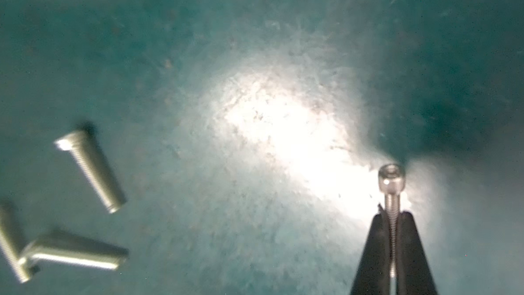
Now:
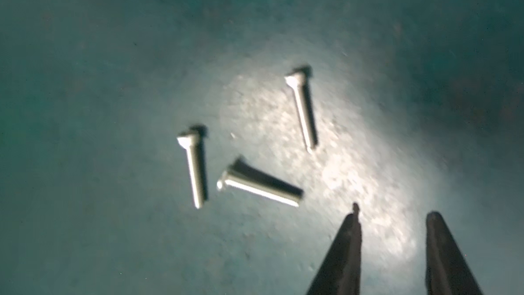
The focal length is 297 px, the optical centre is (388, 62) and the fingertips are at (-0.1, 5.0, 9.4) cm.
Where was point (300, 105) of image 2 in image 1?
[86, 164]
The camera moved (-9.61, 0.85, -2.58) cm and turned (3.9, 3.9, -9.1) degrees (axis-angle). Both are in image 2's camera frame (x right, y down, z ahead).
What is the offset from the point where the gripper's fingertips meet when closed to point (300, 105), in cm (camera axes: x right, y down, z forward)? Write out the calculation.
Match in image 1: (86, 164)
Lens distortion: small
Corrected for the turn = (86, 164) rotated by (-3.9, -3.9, 9.1) degrees = (19, 140)
Shift in x = 19 - 300 = -281 px
Pixels from centre = 19 - 388 = -369 px
Depth = (focal length · move right - pixels from centre · move ahead) / shift = (297 · (-9.61) - (-369) · (-2.58)) / (-281) = (-2854.17 - 952.02) / (-281) = -3806.19 / (-281) = 13.5 cm
Right of the camera ≈ -4.0 cm
Down from the camera ≈ 1.8 cm
Offset = (right, down, depth) - fingertips = (-4.0, 1.8, 13.5) - (-0.1, 5.0, 9.4) = (-3.9, -3.2, 4.1) cm
Would closing now pinch that exact spot? no
